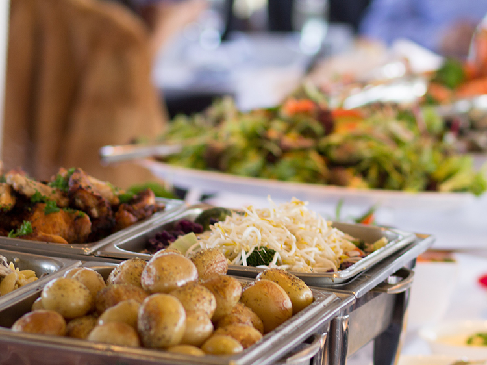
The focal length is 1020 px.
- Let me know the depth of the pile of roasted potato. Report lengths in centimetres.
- The camera is 77.8 centimetres from the pile of roasted potato.
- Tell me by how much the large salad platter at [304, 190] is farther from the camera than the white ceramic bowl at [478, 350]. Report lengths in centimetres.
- 22.3 centimetres behind.
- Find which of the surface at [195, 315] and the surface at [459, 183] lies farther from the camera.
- That's the surface at [459, 183].
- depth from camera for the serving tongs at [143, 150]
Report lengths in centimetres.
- Around 146.1 centimetres.
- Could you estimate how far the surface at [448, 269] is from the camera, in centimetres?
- 121.1 centimetres or so.
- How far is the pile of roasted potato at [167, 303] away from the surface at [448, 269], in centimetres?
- 51.2 centimetres or so.
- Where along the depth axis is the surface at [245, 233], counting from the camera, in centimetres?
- Roughly 98.6 centimetres from the viewpoint.
